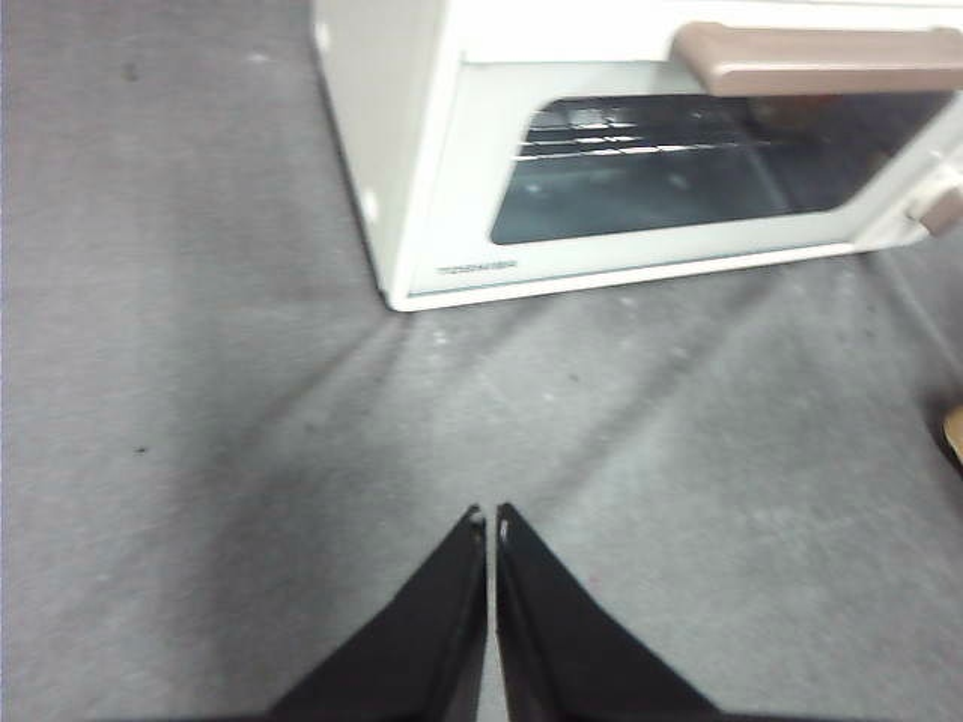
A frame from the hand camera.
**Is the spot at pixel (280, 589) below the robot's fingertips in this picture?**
yes

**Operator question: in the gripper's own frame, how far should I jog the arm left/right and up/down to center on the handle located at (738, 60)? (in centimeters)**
right by 8.0, then up by 8.5

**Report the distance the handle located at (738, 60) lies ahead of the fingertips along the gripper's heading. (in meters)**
0.130

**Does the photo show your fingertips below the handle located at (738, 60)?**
yes

